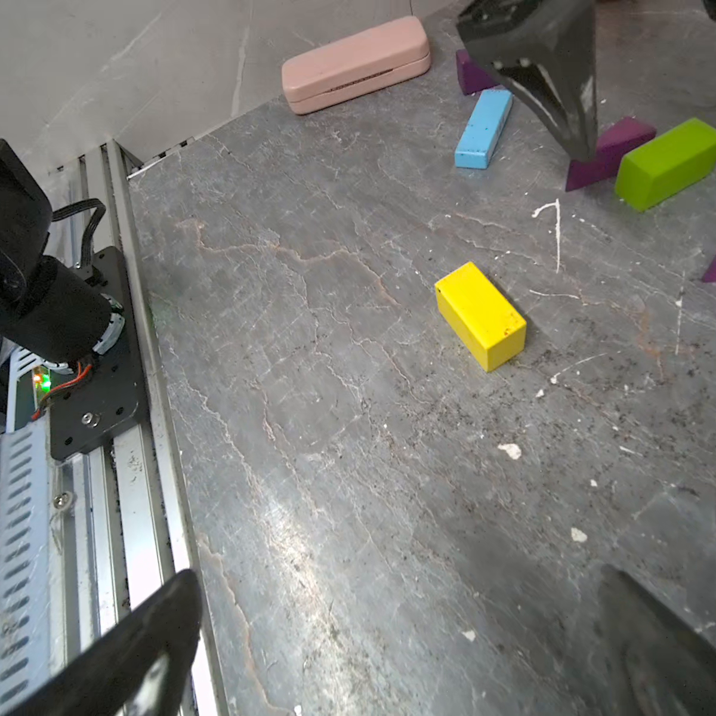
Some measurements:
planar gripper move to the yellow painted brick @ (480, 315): 4.2 cm to the right, then 0.0 cm up
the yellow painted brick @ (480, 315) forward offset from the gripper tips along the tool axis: 16.7 cm
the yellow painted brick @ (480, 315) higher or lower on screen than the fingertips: higher
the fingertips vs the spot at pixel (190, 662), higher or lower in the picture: higher
